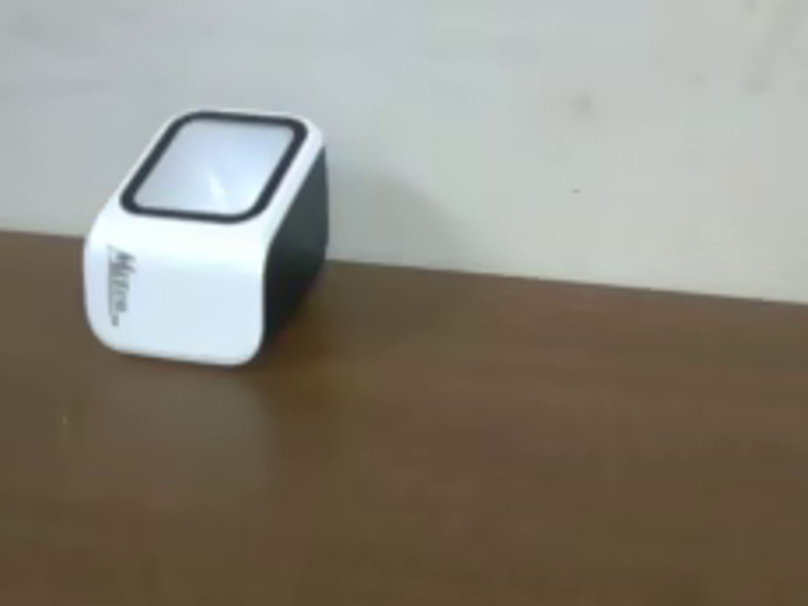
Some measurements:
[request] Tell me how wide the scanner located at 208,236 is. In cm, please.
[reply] roughly 11.6 cm
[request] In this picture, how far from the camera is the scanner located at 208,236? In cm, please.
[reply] 52.4 cm.
